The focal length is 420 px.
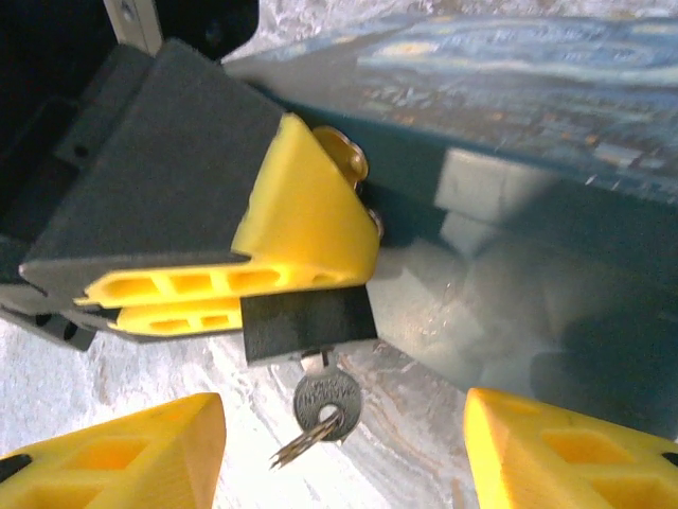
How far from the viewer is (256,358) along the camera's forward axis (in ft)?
0.294

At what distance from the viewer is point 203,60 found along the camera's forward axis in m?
0.091

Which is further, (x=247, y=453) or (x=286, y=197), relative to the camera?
(x=247, y=453)

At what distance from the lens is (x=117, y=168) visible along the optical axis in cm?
7.7

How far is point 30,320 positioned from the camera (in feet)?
0.333

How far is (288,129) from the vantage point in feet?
0.290

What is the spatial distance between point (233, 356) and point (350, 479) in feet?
0.309

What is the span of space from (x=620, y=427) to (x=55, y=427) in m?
0.314

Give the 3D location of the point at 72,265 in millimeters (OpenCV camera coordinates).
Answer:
(-45, 2, 69)

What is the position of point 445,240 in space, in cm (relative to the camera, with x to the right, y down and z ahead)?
(2.5, -0.4, 9.8)

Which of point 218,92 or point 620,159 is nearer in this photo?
point 620,159

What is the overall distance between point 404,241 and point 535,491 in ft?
0.206

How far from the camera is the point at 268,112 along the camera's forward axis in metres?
0.089

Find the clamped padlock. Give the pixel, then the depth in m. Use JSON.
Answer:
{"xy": [307, 325], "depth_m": 0.093}

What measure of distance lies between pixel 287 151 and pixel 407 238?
40mm

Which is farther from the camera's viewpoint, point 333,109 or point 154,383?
point 154,383

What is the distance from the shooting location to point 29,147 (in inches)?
3.29

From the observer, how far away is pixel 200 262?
0.074m
